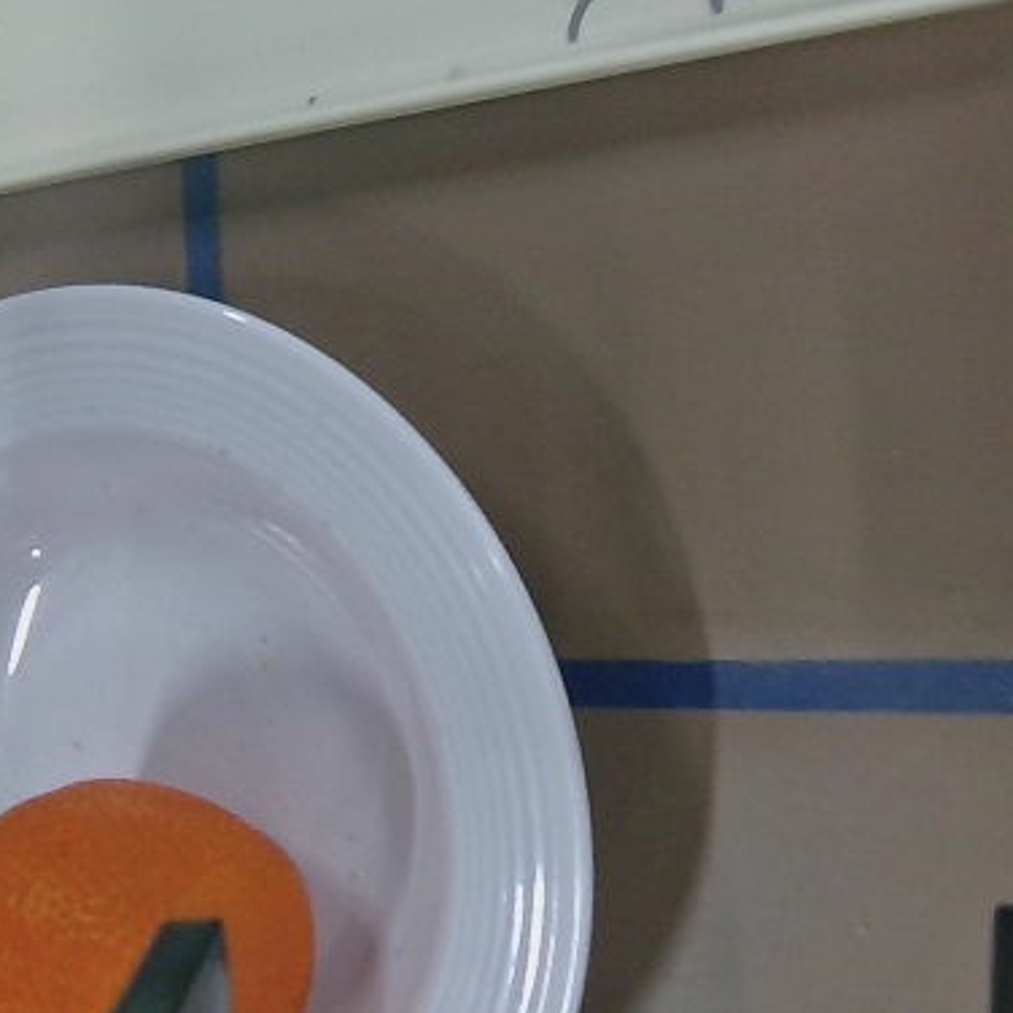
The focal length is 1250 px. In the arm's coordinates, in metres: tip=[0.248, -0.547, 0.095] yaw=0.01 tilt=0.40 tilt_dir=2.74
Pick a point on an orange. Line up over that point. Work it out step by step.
Orange: pixel (52, 903)
Spot straight below the gripper: (743, 795)
Gap right in the picture ≈ -0.117 m
Gap up in the picture ≈ -0.014 m
Picture right, in the arm's axes = (cos(yaw), sin(yaw)) = (cos(0.01), sin(0.01)) = (1.000, 0.010)
Picture up, in the arm's axes = (-sin(yaw), cos(yaw)) = (-0.010, 1.000)
Move = gap right * picture right + gap up * picture up = -0.117 * (1.000, 0.010) + (-0.014) * (-0.010, 1.000) = (-0.117, -0.015) m
New position = tip + move = (0.248, -0.547) + (-0.117, -0.015) = (0.131, -0.562) m
Distance to move = sqrt((-0.117)^2 + (-0.015)^2) = 0.118 m
Lined up already (within 0.02 m)? 0.118 >= 0.02, so no
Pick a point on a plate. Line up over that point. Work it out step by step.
Plate: pixel (111, 529)
Spot straight below the gripper: (743, 795)
Gap right in the picture ≈ -0.139 m
Gap up in the picture ≈ 0.056 m
Picture right, in the arm's axes = (cos(yaw), sin(yaw)) = (cos(0.01), sin(0.01)) = (1.000, 0.010)
Picture up, in the arm's axes = (-sin(yaw), cos(yaw)) = (-0.010, 1.000)
Move = gap right * picture right + gap up * picture up = -0.139 * (1.000, 0.010) + 0.056 * (-0.010, 1.000) = (-0.140, 0.055) m
New position = tip + move = (0.248, -0.547) + (-0.140, 0.055) = (0.108, -0.492) m
Distance to move = sqrt((-0.140)^2 + 0.055^2) = 0.150 m
Lined up already (within 0.02 m)? 0.150 >= 0.02, so no
